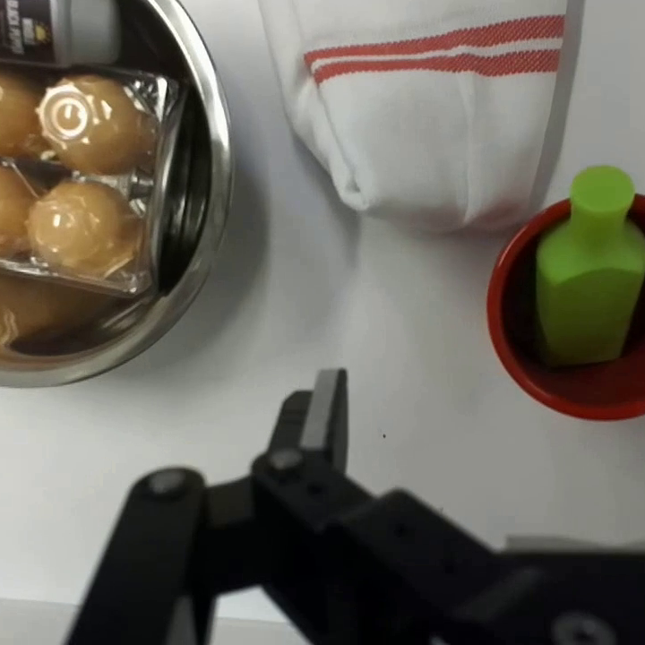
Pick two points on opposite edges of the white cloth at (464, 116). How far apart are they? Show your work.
Real size ≈ 13.5 cm
Edge pixels: (287, 116), (565, 116)
Size in the image = 565 − 287 = 278 px
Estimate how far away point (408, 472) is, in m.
0.36
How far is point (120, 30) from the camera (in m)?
0.30
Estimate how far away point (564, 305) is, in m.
0.27
